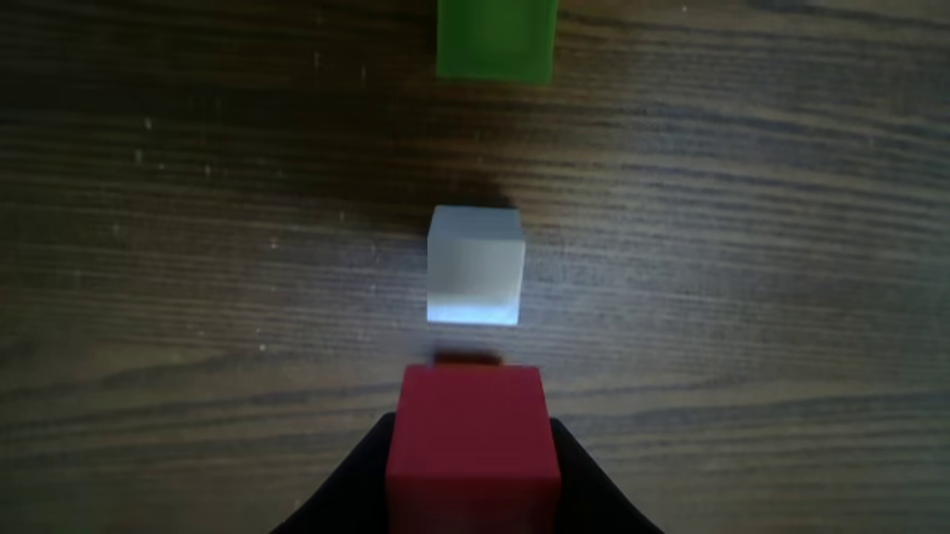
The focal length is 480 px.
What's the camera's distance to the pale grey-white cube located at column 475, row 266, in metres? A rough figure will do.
Its depth is about 0.13 metres.
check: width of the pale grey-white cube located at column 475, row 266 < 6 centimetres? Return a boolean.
True
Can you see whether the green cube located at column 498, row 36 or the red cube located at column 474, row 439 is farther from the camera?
The green cube, by depth.
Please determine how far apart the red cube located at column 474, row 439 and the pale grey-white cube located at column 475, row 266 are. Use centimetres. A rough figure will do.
Around 5 centimetres.
